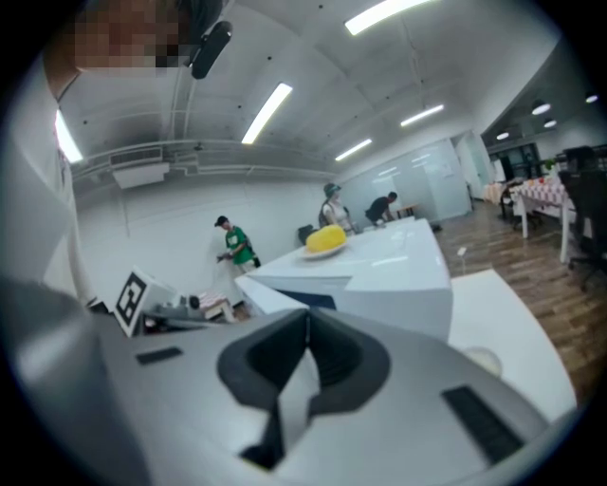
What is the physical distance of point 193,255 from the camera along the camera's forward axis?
2.335m

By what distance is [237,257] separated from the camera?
2.332 metres

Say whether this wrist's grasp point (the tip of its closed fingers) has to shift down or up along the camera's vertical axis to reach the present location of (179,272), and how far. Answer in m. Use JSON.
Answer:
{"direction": "down", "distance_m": 0.585}

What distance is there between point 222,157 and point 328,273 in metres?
3.886

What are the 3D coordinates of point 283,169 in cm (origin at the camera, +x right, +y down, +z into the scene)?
(-63.9, -188.3, 362.7)

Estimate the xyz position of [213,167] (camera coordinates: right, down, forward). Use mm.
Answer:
(-1824, -1401, 2349)

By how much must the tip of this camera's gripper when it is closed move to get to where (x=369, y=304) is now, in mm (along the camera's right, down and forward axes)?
(69, 11, 20)

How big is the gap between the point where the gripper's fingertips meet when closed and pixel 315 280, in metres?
0.104

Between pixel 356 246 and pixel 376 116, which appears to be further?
pixel 376 116

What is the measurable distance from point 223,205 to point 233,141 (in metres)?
1.377

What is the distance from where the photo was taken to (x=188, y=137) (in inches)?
81.09

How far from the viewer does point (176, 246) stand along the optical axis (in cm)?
215.3

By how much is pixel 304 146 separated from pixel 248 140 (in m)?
3.061

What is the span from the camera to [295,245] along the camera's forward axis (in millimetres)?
4088

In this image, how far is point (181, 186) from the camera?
2306 mm

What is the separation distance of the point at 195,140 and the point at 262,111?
3.860ft

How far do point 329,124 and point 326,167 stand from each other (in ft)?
6.630

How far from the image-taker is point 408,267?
13.0 centimetres

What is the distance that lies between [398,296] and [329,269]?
12.0cm

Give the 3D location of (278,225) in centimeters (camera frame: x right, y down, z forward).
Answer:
(-76.4, -36.2, 380.4)

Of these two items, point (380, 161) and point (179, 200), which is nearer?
point (179, 200)

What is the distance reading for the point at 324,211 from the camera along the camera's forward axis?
5.999 feet

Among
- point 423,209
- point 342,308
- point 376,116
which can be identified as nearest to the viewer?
point 342,308

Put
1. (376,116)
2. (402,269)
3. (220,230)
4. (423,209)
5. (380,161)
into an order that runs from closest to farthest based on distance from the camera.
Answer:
1. (402,269)
2. (220,230)
3. (376,116)
4. (423,209)
5. (380,161)

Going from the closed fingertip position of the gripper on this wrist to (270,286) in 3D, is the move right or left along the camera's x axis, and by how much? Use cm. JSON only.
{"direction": "left", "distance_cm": 7.3}

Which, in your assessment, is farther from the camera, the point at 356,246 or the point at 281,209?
the point at 281,209

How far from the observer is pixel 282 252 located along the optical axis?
3747 mm
